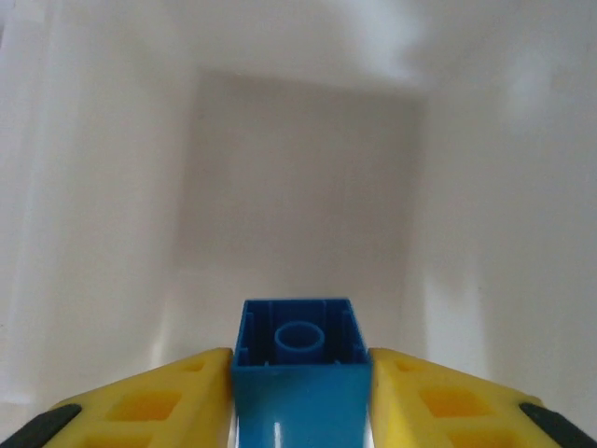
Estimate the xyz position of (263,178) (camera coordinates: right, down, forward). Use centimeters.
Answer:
(-1.5, -2.1, 15.6)

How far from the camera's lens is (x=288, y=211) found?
0.16m

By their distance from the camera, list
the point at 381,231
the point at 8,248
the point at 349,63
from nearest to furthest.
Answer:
the point at 8,248 → the point at 349,63 → the point at 381,231

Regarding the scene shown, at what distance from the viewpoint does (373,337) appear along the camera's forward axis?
0.511 ft

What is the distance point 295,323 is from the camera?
97 millimetres

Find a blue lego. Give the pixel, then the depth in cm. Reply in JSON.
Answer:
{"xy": [298, 348], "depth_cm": 9.7}

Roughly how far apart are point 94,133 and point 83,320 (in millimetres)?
47

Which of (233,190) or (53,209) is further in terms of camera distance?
(233,190)

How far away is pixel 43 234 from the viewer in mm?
79

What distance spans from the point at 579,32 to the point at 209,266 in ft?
0.45

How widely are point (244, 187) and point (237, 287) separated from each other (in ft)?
0.14

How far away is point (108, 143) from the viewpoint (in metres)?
0.09

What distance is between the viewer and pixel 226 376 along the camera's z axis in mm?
82

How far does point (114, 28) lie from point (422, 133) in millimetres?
120

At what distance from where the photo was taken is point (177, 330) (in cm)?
15.3

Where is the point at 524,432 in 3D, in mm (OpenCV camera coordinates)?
(35, 32, 56)

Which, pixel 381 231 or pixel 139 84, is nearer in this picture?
pixel 139 84

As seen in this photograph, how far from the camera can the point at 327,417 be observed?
0.08 metres
